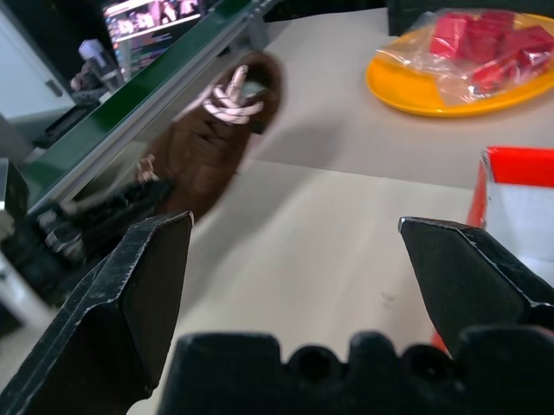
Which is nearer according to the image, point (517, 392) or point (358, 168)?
point (517, 392)

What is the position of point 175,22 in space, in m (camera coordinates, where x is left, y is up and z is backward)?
(0.201, 0.392, -0.721)

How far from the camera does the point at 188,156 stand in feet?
0.909

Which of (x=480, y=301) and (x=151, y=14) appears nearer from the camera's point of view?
(x=480, y=301)

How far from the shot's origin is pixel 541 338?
0.049 metres

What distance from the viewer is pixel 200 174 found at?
0.275 m

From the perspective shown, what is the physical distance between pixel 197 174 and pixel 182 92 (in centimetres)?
21.8

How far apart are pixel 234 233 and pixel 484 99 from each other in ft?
0.844

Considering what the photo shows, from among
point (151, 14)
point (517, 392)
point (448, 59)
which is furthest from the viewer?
point (151, 14)

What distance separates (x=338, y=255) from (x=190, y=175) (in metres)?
0.131

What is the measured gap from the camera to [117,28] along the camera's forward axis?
0.805 m

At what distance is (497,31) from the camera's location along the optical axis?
0.314 metres

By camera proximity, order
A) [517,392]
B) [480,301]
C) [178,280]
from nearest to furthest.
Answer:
[517,392], [480,301], [178,280]

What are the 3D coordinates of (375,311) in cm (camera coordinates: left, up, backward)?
(-6.6, -6.5, -21.4)

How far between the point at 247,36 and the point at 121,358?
1.828 feet

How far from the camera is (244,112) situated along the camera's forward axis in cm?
26.8

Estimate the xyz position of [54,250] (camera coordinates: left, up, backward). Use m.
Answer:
(0.120, -0.024, -0.190)

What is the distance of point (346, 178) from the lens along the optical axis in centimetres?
30.3

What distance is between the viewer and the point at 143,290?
0.066 metres

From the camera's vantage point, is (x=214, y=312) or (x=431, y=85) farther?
(x=431, y=85)

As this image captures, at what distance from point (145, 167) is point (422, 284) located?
26.2 centimetres

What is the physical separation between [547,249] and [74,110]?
99.7cm

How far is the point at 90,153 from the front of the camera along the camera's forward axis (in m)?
0.360
